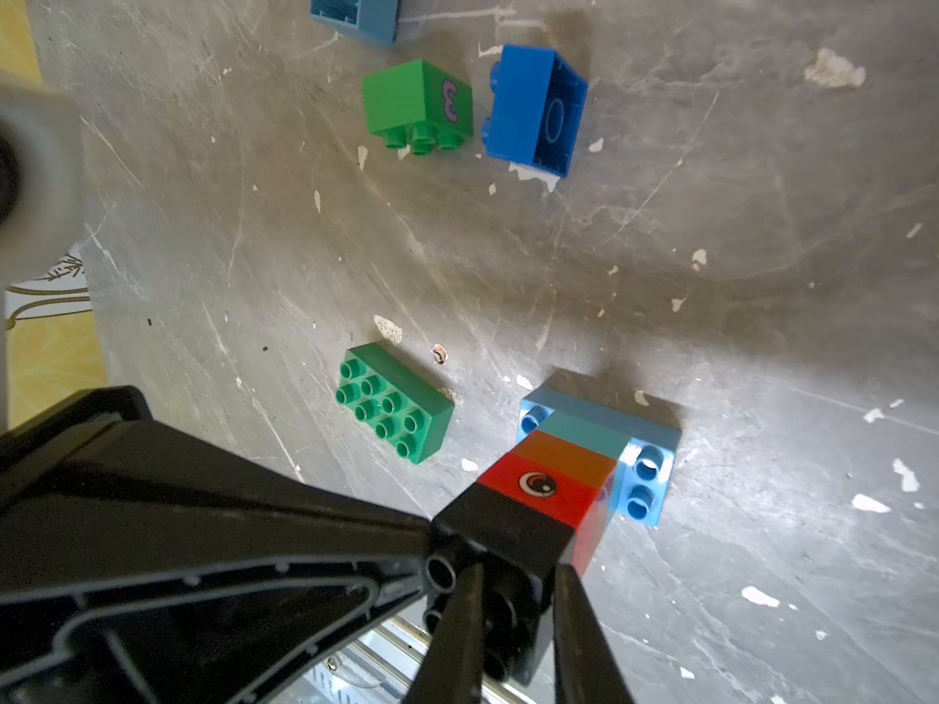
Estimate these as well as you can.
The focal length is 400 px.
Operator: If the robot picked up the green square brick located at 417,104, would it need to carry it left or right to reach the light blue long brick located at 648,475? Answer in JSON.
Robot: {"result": "right"}
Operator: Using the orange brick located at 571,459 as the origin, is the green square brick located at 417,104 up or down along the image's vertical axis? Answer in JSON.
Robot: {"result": "up"}
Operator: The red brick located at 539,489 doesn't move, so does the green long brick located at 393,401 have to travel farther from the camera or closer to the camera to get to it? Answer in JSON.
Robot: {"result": "closer"}
